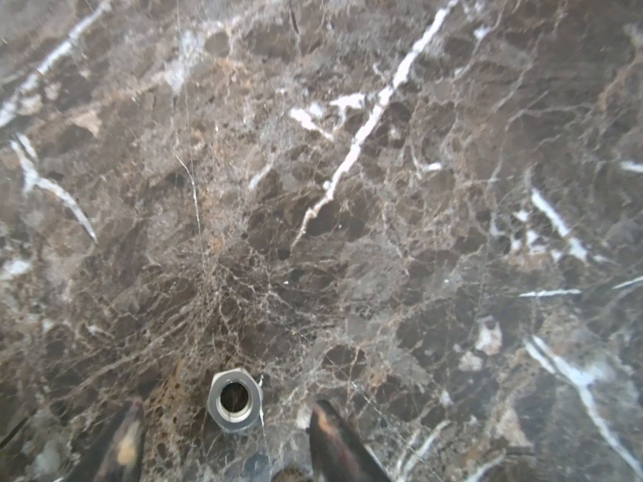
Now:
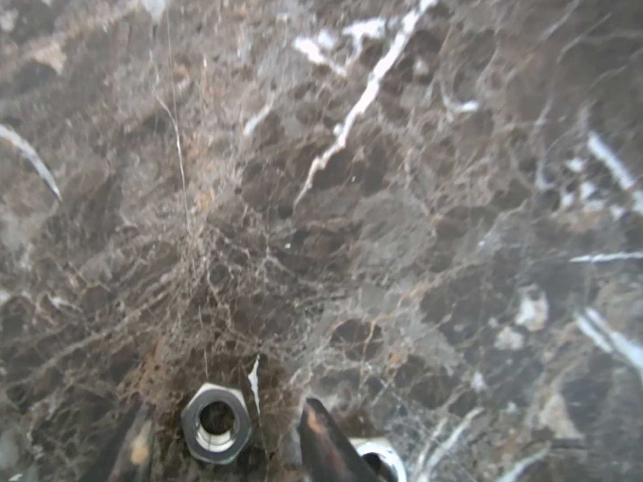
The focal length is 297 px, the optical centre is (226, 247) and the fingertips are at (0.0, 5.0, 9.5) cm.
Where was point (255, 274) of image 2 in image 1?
[259, 306]
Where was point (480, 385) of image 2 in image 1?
[447, 401]
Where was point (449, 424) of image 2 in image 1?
[421, 434]
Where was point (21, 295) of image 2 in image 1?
[63, 323]
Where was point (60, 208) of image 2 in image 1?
[96, 249]
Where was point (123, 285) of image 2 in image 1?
[148, 315]
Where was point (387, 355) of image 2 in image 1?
[370, 376]
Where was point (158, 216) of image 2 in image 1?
[178, 256]
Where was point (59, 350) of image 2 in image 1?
[94, 371]
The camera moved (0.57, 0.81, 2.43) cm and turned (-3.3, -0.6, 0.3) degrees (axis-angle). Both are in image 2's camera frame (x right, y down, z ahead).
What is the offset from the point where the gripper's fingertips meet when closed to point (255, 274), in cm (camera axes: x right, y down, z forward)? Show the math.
In image 1: (259, 306)
Lens distortion: small, but non-square pixels can throw off triangulation
Depth by eye ≈ 11.6 cm
Right of the camera = (x - centre x) · depth / focal length = (255 - 226) · 11.6 / 297 = 1.1 cm
Down from the camera = (y - centre y) · depth / focal length = (274 - 247) · 11.6 / 297 = 1.1 cm
Offset = (right, down, depth) - fingertips = (1.1, 1.1, 11.6) - (0.0, 5.0, 9.5) = (1.1, -3.9, 2.1) cm
Between the fingers? no
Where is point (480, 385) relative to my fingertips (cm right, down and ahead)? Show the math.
In image 1: (447, 401)
Lens distortion: small
Without the rotation = (447, 401) rotated by (3.3, 0.6, -0.3) degrees = (446, 380)
Parallax in x = 446 - 480 = -34 px
Pixels from centre = 446 - 226 = 220 px
Depth = (focal length · move right - pixels from centre · move ahead) / parallax = (297 · 0.57 - 220 · 2.43) / (-34) = (169.29 - 534.6) / (-34) = -365.31 / (-34) = 10.7 cm
Right of the camera ≈ 9.2 cm
Down from the camera ≈ 4.7 cm
Offset = (right, down, depth) - fingertips = (9.2, 4.7, 10.7) - (0.0, 5.0, 9.5) = (9.2, -0.3, 1.2) cm
Between the fingers? no
